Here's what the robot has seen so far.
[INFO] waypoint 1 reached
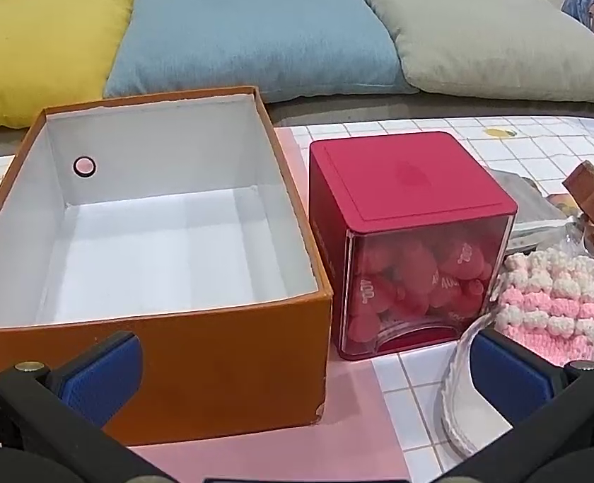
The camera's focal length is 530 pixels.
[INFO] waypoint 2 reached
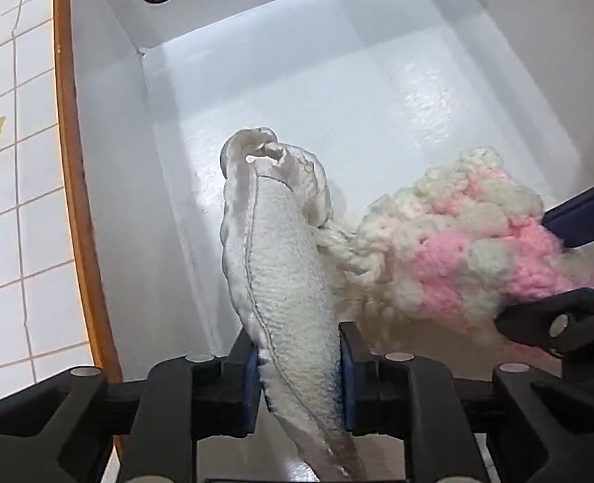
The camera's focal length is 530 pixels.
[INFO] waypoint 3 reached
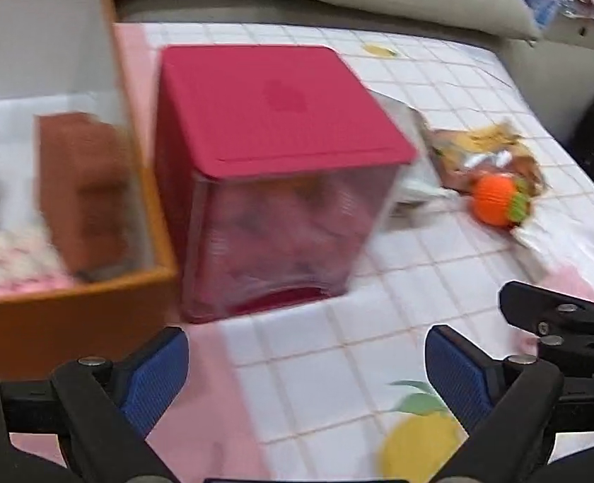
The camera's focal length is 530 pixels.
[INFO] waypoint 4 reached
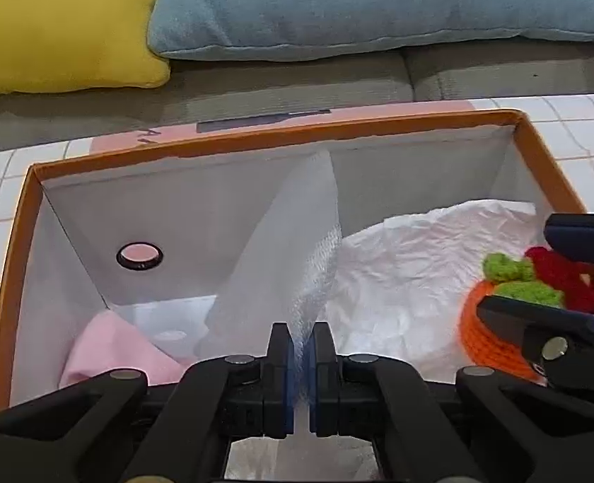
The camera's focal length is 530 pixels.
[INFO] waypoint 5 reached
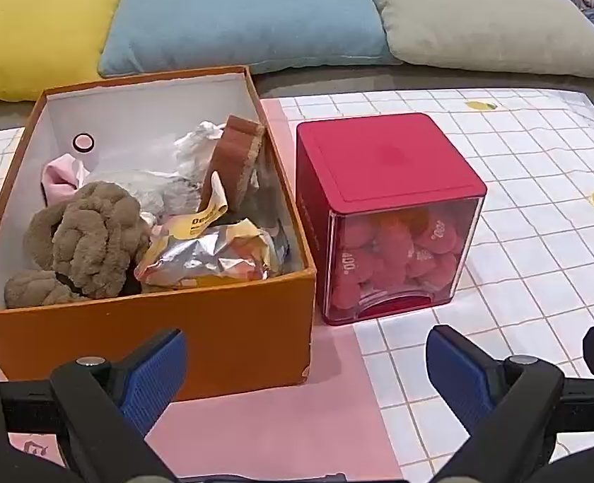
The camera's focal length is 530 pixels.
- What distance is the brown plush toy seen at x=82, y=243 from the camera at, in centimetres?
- 33.8 cm
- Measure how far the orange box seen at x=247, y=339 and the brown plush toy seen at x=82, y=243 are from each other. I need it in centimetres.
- 13.0 cm
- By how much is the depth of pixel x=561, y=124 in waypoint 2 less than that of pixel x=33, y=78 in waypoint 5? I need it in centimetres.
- 39.2 cm
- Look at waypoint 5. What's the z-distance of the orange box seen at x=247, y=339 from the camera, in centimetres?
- 32.7 cm
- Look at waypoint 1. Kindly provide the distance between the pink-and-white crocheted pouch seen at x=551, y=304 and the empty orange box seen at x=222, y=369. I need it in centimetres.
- 23.5 cm
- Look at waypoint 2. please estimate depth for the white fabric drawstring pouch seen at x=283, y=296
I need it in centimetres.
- 12.9 cm
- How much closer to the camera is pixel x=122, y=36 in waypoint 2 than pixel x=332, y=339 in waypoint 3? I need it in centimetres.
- 5.0 cm
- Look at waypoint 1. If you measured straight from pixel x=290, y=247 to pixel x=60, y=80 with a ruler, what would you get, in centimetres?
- 47.2 cm
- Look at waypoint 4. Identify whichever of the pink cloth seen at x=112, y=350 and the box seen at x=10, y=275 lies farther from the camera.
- The pink cloth
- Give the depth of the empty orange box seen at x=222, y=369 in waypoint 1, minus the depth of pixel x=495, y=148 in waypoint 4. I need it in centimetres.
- 5.7 cm
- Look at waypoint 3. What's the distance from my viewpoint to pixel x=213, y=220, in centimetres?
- 25.2 cm
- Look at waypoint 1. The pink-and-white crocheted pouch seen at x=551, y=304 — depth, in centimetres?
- 34.9 cm
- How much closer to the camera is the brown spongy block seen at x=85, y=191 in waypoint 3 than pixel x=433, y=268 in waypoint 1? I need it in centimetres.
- 11.4 cm
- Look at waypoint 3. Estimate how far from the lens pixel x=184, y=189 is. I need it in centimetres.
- 24.9 cm
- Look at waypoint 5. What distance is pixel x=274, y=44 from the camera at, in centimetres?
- 69.5 cm
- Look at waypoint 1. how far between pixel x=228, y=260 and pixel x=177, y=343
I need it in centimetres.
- 20.2 cm
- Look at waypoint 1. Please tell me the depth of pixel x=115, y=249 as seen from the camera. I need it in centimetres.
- 46.8 cm
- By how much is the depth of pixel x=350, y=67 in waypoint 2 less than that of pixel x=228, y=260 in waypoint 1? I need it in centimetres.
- 17.9 cm
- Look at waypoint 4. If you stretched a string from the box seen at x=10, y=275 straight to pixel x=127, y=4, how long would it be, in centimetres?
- 27.6 cm
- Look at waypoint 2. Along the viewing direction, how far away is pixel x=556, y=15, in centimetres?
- 20.9 cm
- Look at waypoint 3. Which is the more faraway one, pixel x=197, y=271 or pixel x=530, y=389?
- Pixel x=197, y=271
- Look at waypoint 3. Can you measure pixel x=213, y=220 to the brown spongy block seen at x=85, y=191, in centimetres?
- 6.2 cm
